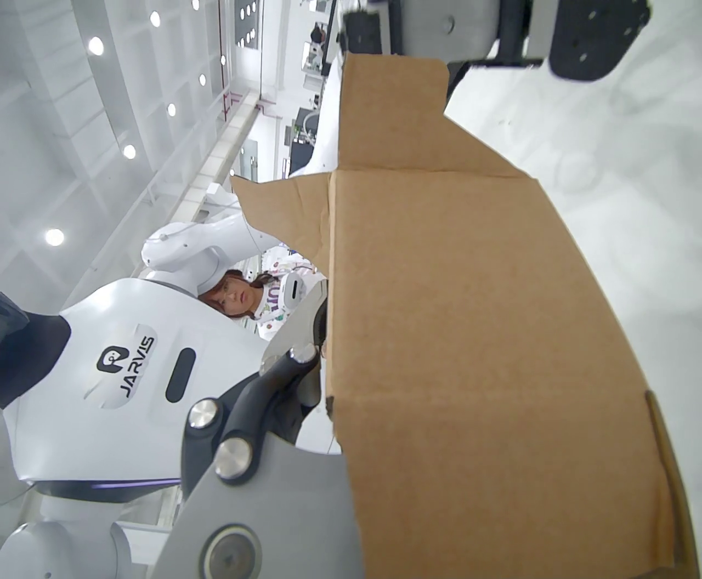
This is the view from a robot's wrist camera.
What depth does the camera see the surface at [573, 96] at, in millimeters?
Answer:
About 250 millimeters.
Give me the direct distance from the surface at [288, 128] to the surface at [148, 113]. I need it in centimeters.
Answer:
About 288.3 centimeters.
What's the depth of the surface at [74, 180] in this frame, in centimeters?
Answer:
About 366.9 centimeters.
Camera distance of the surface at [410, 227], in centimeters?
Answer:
About 8.2 centimeters.
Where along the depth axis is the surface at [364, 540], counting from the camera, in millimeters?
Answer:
About 44 millimeters.
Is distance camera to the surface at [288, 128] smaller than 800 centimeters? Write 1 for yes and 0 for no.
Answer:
1
